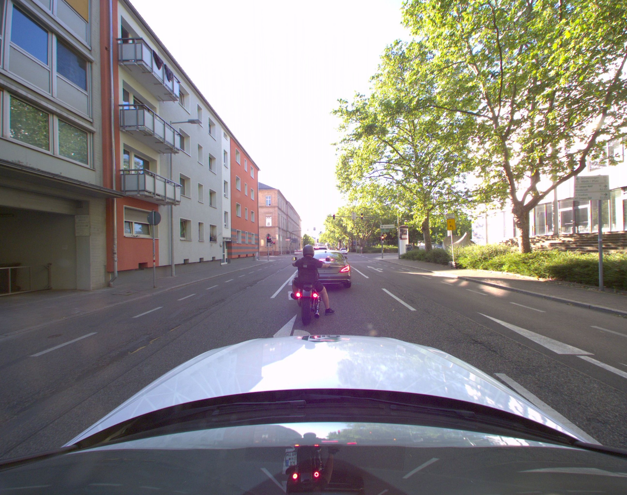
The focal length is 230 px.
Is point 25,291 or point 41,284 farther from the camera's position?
point 41,284

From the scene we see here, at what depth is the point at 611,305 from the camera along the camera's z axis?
572cm

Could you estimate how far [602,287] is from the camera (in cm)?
732

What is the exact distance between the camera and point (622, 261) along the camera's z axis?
7288mm

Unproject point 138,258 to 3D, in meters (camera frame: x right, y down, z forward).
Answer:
(-8.37, 0.56, 10.97)

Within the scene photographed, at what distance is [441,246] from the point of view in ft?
59.3

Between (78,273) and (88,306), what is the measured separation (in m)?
3.25

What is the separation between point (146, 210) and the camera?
11.6 meters

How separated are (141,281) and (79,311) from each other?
17.0 ft

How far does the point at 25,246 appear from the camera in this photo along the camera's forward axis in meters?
9.08

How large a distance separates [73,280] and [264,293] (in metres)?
7.62

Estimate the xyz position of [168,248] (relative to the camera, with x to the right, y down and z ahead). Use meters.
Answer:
(-8.34, 0.12, 13.08)

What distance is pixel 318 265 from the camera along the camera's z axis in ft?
16.9

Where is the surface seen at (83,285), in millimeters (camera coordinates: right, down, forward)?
(-8876, 1473, 8883)

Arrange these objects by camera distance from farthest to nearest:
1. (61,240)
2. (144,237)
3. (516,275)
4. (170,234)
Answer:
1. (170,234)
2. (144,237)
3. (516,275)
4. (61,240)

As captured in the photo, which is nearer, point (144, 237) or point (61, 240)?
point (61, 240)

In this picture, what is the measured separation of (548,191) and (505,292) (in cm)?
600

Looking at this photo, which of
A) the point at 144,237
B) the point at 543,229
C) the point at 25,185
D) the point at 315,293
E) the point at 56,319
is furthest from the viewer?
the point at 543,229

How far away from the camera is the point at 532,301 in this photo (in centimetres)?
654

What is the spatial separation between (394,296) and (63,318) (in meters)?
8.70

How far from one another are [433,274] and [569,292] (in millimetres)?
6028

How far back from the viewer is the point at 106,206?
9.49 m

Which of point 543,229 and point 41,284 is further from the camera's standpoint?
point 543,229
